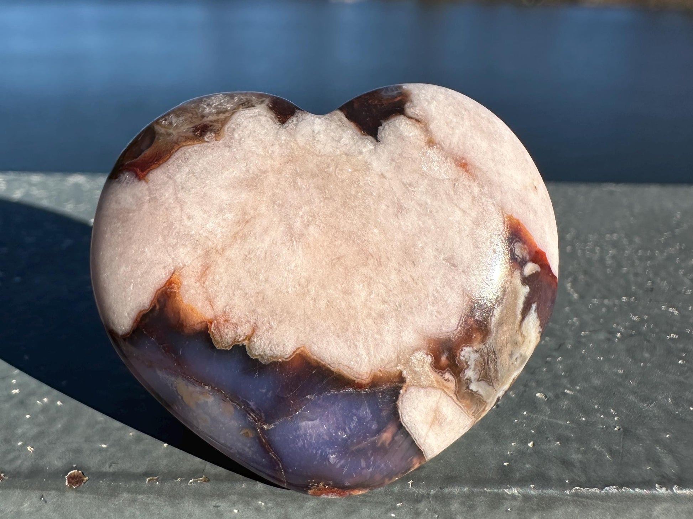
Compute the norm of the vector from the polished stone heart at (327,275) to the surface at (427,104). Measure in m. No need to be exact. Digits only.
Answer:
0.03
what depth is the polished stone heart at (327,275) at
Measure in m. No need to be exact. Digits only.
Answer:
0.15
How far is the surface at (271,156) from me, looking through this camera in m? No need to be exact. Digits only.
Answer:
0.16
Measure the surface at (271,156) to the surface at (417,316), straight line. Measure in m. No need to be exact. Digits only.
Answer:
0.03
is the camera less than 0.35 m away from the surface at (427,104)
Answer:
Yes
which of the surface at (417,316) and the surface at (600,408) does the camera see from farther away
Answer:
surface at (600,408)
